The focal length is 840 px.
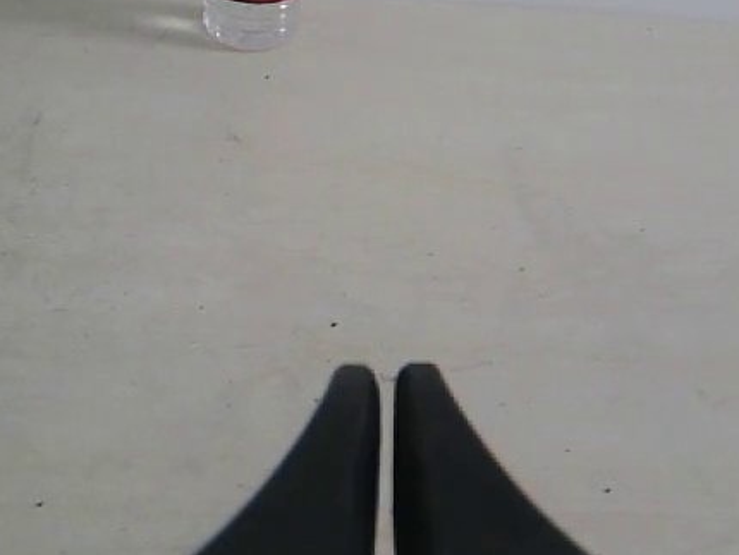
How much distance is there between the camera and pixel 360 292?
38.6 centimetres

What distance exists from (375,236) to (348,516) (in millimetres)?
340

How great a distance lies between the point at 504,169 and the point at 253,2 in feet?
0.660

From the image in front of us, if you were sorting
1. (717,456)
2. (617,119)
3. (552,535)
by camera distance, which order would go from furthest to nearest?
(617,119) > (717,456) > (552,535)

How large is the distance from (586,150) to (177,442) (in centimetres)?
29.8

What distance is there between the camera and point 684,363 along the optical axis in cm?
36.8

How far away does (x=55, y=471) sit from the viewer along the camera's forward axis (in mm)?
306

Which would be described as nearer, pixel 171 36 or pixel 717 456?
pixel 717 456

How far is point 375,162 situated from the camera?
0.468 m

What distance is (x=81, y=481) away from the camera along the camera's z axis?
0.304 m

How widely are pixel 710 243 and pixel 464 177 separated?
0.132m

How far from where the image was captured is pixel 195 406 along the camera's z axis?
0.331 metres

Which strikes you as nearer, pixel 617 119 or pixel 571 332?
pixel 571 332

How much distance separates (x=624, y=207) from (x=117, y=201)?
0.265 meters

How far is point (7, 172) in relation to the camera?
0.435m

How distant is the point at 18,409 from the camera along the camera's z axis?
0.325m

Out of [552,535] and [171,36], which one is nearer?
[552,535]

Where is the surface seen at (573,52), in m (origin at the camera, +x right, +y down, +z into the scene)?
(0.147, -0.162, 0.595)

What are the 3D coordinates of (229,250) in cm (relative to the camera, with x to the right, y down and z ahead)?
(-6.6, -1.3, 40.2)

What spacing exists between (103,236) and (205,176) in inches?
2.63

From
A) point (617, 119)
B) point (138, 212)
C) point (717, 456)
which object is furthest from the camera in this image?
point (617, 119)

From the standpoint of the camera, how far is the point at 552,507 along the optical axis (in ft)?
1.017

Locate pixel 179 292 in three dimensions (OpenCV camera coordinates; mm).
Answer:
(-83, 6, 377)
